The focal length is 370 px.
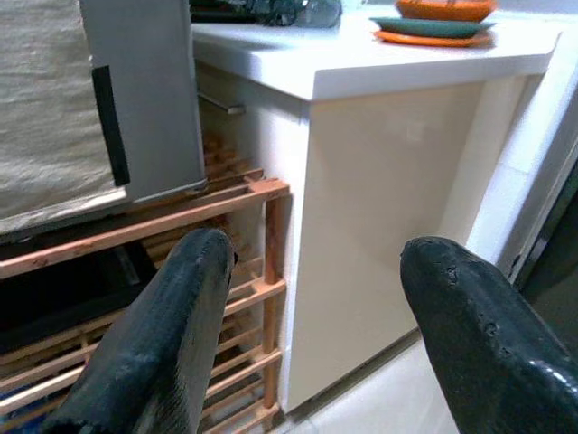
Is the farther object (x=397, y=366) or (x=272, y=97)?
(x=397, y=366)

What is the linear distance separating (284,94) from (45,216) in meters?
0.297

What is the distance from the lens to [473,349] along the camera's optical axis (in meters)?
0.066

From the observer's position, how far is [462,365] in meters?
0.071

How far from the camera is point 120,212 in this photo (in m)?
0.401

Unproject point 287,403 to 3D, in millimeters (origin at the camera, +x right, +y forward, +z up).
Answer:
(0, 749, -396)

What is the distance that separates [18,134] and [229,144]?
335 mm

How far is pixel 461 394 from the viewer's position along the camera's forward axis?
0.237 feet

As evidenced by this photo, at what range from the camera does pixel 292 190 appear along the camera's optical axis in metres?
0.500

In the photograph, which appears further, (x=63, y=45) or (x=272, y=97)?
(x=272, y=97)

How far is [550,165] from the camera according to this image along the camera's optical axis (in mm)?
723

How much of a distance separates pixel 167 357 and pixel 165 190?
38.7 cm

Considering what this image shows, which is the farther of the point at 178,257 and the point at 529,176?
the point at 529,176

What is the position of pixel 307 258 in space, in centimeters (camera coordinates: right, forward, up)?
(3.0, 55.8, -7.1)

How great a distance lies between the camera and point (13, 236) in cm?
34.8

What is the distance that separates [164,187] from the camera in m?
0.419

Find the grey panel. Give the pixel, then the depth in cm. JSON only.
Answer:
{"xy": [144, 109], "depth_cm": 36.8}

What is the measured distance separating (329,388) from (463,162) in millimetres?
598
